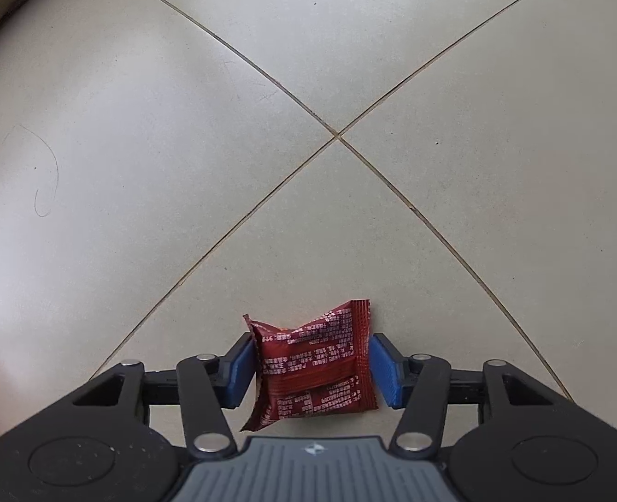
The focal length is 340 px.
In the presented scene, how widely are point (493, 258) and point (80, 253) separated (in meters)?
0.222

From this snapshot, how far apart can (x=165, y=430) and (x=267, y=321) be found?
3.66 inches

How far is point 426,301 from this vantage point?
0.153 m

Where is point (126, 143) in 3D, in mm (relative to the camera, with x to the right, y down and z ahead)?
(-103, -60, 166)

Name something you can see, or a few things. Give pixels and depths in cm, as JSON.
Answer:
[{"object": "grout lines", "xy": [338, 136], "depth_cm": 16.3}, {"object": "tiled floor", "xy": [501, 134], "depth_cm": 15.8}, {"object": "red wrapper", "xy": [314, 366], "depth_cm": 14.7}]

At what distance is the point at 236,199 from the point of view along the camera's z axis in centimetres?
16.2

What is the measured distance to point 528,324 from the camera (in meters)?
0.146

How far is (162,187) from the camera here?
165mm

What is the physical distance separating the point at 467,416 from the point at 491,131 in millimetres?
152

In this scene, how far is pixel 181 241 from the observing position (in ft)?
0.532

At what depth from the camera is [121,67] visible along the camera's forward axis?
168mm

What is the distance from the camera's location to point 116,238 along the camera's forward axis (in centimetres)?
16.4

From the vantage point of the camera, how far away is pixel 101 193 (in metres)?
0.166

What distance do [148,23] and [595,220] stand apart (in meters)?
0.306

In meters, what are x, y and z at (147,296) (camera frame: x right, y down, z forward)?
(-0.082, 0.023, 0.160)
